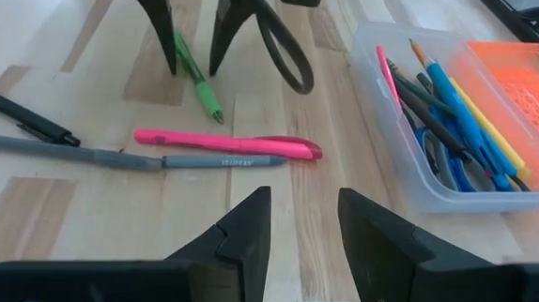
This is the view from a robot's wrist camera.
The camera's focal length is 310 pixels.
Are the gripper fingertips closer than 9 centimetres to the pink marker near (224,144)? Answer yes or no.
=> no
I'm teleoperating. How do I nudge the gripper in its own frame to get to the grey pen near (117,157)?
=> 11.5 centimetres to the left; 2.1 centimetres down; 8.9 centimetres forward
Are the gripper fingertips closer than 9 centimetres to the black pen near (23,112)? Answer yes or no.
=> no
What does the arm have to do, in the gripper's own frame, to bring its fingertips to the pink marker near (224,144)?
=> 4.9 centimetres to the left; 2.2 centimetres down; 11.4 centimetres forward
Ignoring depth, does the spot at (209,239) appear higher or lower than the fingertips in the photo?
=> lower
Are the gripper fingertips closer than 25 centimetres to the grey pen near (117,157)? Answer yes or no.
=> yes
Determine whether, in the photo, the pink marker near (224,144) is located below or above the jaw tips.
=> above
